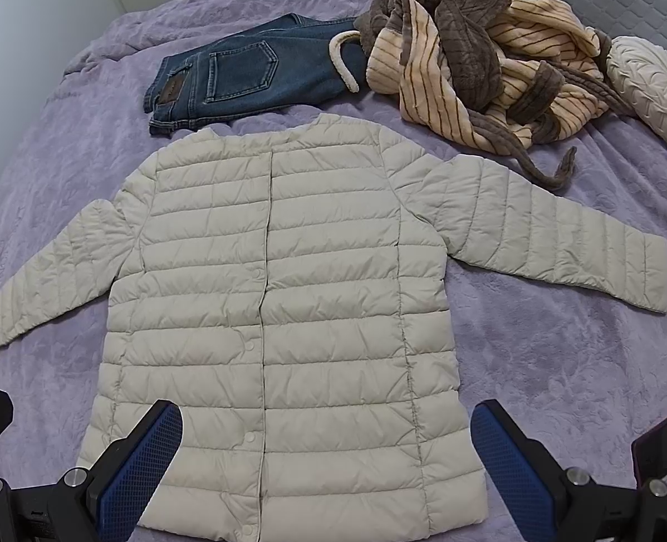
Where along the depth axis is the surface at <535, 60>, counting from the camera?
45.7 cm
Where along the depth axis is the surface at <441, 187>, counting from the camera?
40.7 cm
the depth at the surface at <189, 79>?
53.4 cm
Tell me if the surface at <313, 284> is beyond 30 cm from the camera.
yep
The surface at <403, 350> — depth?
31.7 cm
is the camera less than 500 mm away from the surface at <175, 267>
yep
